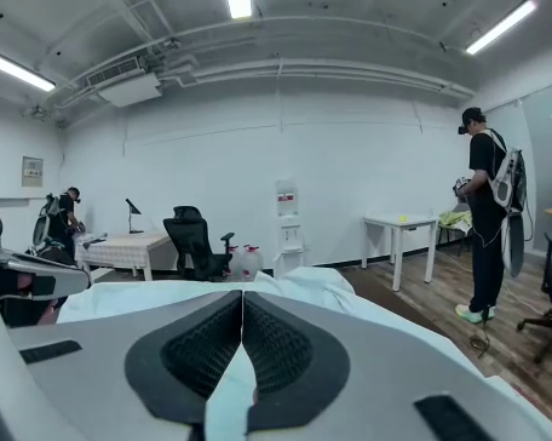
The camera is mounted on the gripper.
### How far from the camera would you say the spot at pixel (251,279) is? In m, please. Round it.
2.12 m

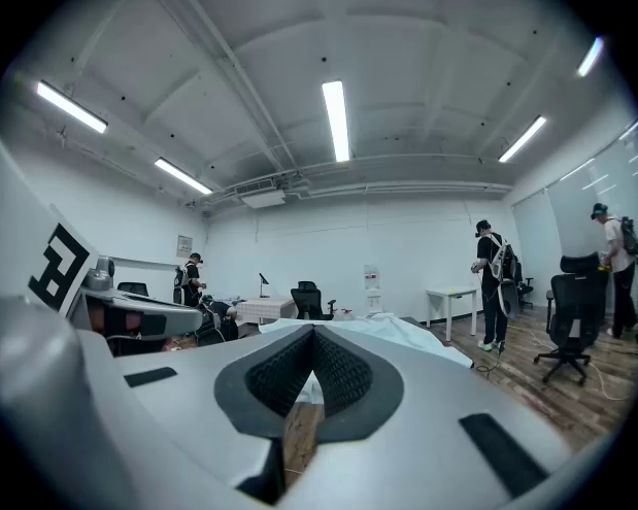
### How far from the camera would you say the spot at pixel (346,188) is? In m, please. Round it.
2.64 m

